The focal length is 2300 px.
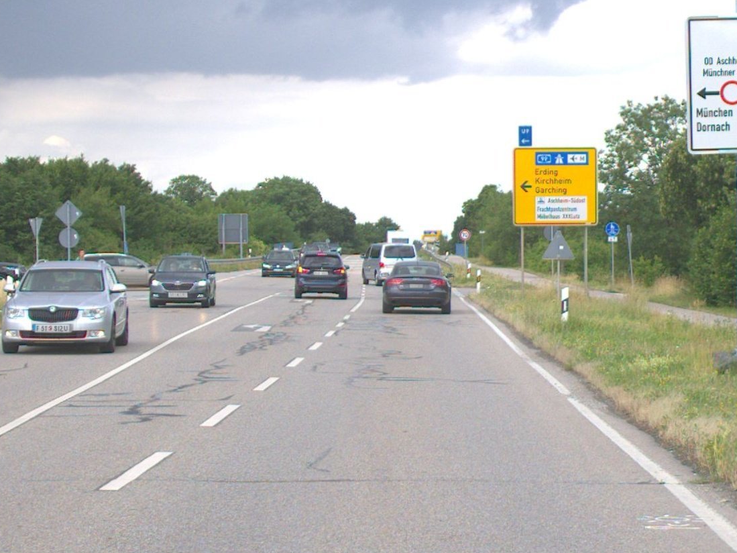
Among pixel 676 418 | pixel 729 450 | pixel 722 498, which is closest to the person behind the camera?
pixel 722 498

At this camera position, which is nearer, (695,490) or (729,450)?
(695,490)

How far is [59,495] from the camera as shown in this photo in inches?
572

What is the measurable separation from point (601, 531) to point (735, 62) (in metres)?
14.8

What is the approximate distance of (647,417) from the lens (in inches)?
887

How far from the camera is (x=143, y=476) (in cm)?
1566

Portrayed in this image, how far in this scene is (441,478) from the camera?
15873 mm

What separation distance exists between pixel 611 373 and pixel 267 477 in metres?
13.5

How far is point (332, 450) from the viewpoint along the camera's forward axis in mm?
18129

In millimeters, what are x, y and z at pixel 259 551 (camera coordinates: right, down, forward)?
(-562, 1409, 11859)

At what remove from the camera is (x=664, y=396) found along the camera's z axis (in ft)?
75.6

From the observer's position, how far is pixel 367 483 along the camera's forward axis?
15430mm

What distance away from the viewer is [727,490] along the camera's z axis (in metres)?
15.0

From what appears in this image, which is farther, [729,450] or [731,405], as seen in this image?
[731,405]

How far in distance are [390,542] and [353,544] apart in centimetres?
21

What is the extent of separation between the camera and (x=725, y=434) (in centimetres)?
1765

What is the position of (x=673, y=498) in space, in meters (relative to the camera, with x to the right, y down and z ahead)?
(1.94, 1.40, 14.51)

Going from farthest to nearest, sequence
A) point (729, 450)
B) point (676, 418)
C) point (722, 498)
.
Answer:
point (676, 418) → point (729, 450) → point (722, 498)

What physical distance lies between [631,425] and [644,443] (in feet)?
7.59

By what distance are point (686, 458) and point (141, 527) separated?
618 centimetres

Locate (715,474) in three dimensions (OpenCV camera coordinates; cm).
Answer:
(245, 139, 1617)

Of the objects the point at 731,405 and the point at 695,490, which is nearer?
the point at 695,490

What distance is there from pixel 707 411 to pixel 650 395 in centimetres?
290
